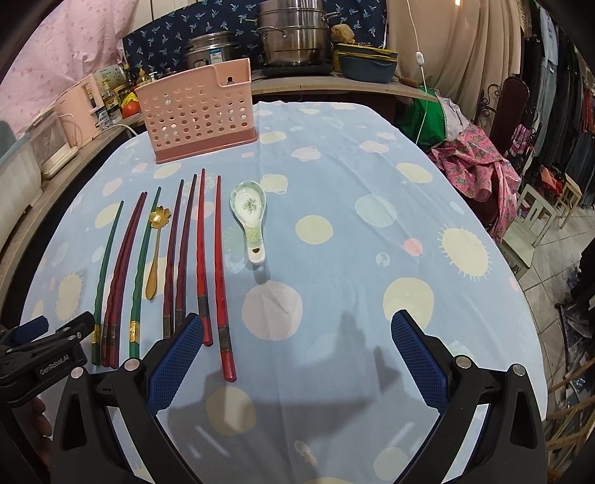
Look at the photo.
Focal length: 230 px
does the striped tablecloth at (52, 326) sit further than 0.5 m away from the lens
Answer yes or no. The camera can't see the striped tablecloth from here.
Where in the image can you see the tablecloth? (335, 223)
